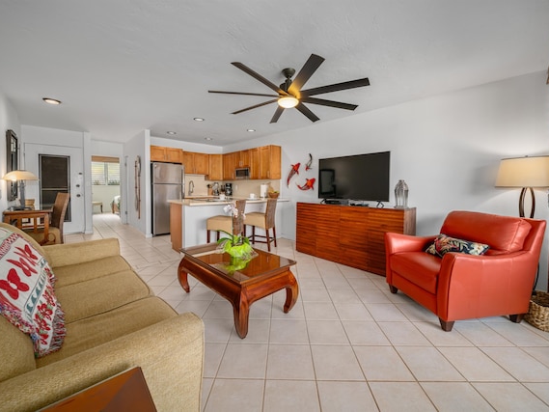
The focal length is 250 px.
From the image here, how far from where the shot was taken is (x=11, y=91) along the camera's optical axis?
307 cm

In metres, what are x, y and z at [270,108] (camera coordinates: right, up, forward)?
(-0.07, 1.47, 3.76)

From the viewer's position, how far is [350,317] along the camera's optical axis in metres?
2.27

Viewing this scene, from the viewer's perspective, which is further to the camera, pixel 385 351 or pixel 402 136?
pixel 402 136

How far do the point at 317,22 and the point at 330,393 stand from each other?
8.19 ft

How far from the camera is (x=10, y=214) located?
3.08m

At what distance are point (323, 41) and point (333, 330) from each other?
94.8 inches

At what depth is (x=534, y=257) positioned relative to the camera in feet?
7.06

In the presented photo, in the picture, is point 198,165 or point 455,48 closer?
point 455,48

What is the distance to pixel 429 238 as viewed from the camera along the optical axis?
2.81 metres

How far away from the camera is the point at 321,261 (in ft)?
12.8

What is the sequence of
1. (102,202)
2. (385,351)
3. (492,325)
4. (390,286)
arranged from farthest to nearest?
1. (102,202)
2. (390,286)
3. (492,325)
4. (385,351)

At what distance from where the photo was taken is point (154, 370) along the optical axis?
0.86m

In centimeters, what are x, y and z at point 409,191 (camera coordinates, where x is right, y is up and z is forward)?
(190, 21, 362)

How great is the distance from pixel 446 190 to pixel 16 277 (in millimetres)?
4087

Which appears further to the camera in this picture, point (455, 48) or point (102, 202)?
point (102, 202)

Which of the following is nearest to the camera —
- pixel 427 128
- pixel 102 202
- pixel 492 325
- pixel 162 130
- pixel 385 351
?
pixel 385 351

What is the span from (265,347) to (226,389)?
17.1 inches

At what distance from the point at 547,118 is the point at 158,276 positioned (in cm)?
466

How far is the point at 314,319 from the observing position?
222cm

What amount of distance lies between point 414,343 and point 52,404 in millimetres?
2159

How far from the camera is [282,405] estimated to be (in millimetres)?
1362

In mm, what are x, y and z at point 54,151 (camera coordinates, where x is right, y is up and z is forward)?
(-4719, 1178, 5131)
